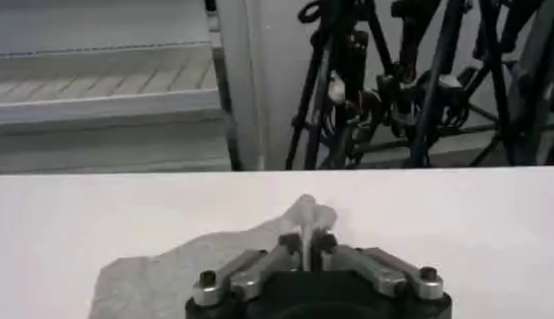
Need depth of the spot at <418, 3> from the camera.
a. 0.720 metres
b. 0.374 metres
a

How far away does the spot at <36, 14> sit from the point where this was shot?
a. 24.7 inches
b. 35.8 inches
b

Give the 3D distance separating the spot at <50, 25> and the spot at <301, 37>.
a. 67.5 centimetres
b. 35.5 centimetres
a

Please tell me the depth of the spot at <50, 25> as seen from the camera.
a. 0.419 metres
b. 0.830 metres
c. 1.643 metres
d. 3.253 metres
b

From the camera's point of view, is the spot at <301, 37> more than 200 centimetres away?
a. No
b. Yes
a

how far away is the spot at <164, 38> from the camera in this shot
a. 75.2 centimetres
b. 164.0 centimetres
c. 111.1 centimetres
a

